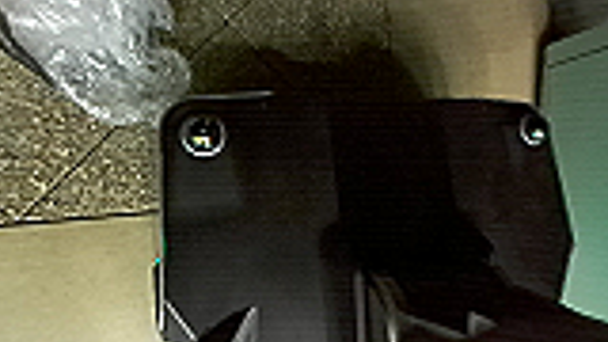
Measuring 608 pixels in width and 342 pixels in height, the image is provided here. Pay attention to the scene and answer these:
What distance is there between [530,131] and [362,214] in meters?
0.338

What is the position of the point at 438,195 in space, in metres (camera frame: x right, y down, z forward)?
(0.200, 0.037, 0.511)

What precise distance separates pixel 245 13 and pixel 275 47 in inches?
3.69

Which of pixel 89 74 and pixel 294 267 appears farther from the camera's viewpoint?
pixel 89 74

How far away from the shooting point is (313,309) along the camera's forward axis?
41.7cm

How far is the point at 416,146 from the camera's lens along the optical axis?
0.513 metres

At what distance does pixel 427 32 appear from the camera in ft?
2.792

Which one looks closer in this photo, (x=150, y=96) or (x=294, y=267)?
(x=294, y=267)

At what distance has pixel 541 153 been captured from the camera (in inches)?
23.14

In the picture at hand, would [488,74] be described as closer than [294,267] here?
No

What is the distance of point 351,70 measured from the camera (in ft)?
2.585

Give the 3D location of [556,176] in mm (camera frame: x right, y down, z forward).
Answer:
(430, 10, 587)

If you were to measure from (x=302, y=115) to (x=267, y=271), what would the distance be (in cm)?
20.5

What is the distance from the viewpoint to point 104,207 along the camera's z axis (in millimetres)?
635

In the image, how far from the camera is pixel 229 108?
0.435 meters

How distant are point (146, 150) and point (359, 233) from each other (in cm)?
44.2

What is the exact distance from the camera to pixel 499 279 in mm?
413
